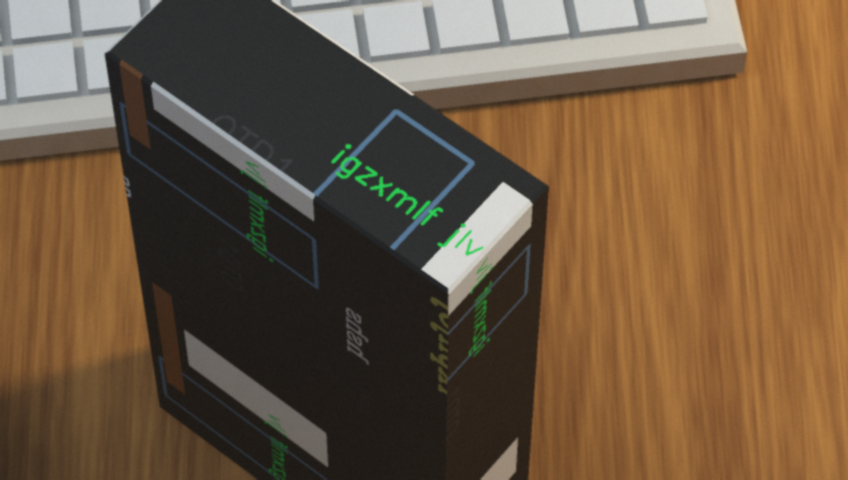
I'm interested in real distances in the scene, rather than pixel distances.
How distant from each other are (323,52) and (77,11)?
0.201 m

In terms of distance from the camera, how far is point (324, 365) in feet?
2.250

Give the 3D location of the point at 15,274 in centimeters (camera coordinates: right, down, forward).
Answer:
(-10.8, 0.9, 80.3)

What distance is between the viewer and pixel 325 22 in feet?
2.702

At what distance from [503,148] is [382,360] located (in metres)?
0.173

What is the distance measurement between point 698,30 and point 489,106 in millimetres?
60

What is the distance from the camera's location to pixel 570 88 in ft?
2.717

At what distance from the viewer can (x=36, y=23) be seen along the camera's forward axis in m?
0.823

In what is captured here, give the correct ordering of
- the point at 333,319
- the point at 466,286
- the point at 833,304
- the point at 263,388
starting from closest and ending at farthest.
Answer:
1. the point at 466,286
2. the point at 333,319
3. the point at 263,388
4. the point at 833,304

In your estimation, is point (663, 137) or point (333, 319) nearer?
point (333, 319)

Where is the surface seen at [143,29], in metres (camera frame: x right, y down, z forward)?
(-0.059, -0.045, 0.646)

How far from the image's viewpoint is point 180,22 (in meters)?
0.646

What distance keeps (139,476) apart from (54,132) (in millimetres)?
100

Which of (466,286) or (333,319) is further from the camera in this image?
(333,319)

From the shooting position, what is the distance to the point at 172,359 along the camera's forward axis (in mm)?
750

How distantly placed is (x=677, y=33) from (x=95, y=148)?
160 mm

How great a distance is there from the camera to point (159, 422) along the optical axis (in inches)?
30.74

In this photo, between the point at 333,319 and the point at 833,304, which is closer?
the point at 333,319

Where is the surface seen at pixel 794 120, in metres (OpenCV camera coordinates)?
(0.101, -0.032, 0.828)

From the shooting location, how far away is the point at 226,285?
27.20 inches

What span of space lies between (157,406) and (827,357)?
17.4 cm

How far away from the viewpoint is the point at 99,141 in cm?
81.8

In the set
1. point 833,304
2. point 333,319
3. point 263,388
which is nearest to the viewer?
point 333,319
